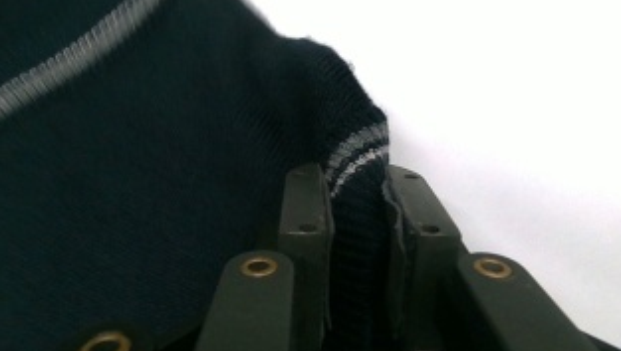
[request] Estimate how far from the lens pixel 197,64 is.
[reply] 6.8 inches
[request] Depth to pixel 322,316, please.
[reply] 3.2 inches
[request] How far is pixel 92,72 from me, looking through this camera?
[reply] 6.8 inches
[request] Depth estimate for pixel 504,213, please.
[reply] 5.5 inches
[request] Which is closer to where the photo was taken from, pixel 235,197 or pixel 0,32?
[reply] pixel 235,197
[request] What's the spatial distance between pixel 197,64 and pixel 92,72?
[reply] 1.7 inches
